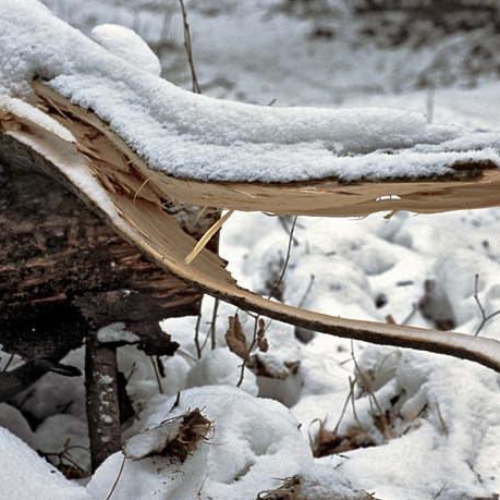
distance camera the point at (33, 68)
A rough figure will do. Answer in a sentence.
It's 129 centimetres away.
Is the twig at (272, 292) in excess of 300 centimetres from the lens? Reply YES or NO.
NO.
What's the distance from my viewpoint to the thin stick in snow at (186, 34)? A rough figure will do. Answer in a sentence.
It's roughly 162 centimetres from the lens.
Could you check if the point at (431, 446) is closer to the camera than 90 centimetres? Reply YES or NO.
NO.
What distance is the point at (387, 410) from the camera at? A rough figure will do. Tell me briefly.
Roughly 154 centimetres.
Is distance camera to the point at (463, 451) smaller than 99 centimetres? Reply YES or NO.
NO.
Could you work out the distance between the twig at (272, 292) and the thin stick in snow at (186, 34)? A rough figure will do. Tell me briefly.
~48 centimetres
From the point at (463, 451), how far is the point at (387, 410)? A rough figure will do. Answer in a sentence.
They're about 18 centimetres apart.
